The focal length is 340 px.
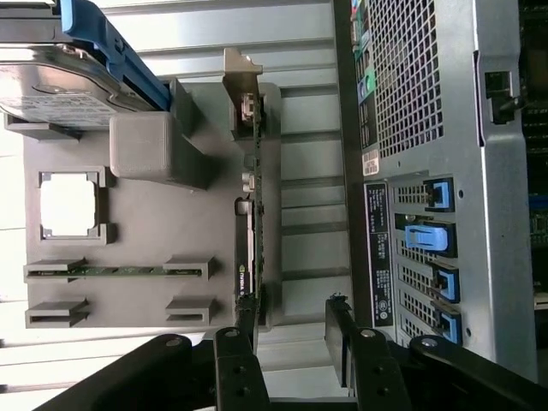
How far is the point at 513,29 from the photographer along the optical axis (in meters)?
0.123

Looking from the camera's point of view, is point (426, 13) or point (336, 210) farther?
point (336, 210)

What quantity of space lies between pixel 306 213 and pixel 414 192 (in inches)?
3.70

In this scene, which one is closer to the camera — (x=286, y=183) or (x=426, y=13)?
(x=426, y=13)

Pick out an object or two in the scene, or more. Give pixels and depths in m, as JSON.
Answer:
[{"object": "grey fixture tray", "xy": [146, 223], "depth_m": 0.287}, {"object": "memory stick", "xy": [121, 271], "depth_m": 0.271}, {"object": "gpu", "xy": [249, 215], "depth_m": 0.213}]

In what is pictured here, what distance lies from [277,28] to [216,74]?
6.6 cm

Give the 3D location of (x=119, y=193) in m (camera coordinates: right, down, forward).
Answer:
(-0.131, -0.014, 0.286)

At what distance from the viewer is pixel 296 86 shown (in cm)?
29.1

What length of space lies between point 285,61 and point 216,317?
0.749 ft

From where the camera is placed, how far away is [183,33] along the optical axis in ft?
0.947

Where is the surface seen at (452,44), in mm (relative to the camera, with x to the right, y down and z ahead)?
(74, -69, 138)

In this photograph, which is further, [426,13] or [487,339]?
[426,13]

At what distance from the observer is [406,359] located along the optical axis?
0.098 m

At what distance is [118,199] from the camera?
11.24 inches

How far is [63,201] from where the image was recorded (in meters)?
0.269

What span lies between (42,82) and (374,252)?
24.9 cm

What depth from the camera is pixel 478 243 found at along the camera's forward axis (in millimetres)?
132

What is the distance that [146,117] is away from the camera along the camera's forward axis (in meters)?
0.146
